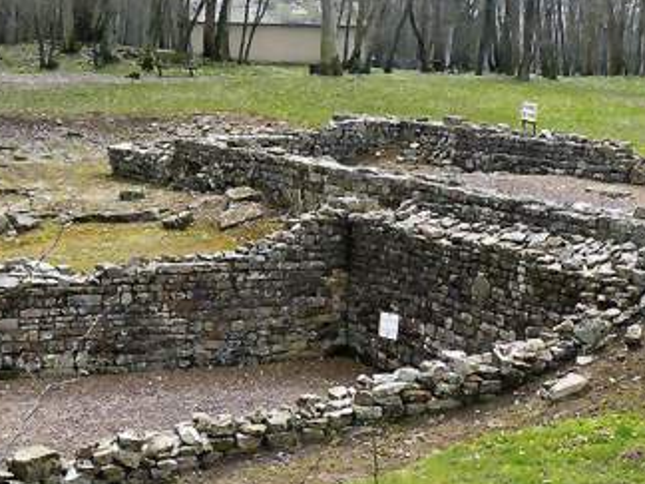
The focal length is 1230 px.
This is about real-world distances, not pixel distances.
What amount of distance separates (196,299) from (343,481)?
698 centimetres

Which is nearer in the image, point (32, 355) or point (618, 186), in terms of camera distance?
point (32, 355)

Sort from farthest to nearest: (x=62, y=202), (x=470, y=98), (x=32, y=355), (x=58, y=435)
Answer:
1. (x=470, y=98)
2. (x=62, y=202)
3. (x=32, y=355)
4. (x=58, y=435)

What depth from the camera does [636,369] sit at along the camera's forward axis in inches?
489

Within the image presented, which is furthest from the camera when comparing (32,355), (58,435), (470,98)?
(470,98)

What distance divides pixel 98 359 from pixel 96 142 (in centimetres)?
1401

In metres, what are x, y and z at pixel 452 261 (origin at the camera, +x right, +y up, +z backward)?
(1.78, -0.27, -16.76)

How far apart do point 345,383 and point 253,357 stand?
156 cm

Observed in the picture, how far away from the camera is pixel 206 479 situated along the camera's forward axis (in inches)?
452

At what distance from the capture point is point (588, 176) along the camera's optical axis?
23.4 meters

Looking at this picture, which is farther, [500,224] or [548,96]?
[548,96]

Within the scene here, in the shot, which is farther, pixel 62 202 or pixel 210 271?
pixel 62 202

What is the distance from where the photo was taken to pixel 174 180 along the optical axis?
2429cm

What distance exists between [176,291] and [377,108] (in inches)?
718

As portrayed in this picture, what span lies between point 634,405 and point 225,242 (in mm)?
9470

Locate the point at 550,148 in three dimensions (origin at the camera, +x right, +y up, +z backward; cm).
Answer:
(453, 186, -2432)

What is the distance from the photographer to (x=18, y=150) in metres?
27.9

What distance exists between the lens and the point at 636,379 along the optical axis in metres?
12.2

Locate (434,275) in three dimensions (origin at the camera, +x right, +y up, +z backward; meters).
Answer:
(1.56, -0.47, -17.02)

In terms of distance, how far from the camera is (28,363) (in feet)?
53.6

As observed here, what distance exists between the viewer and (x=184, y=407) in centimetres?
1527

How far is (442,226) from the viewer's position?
57.3 ft

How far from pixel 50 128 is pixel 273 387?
16908 mm
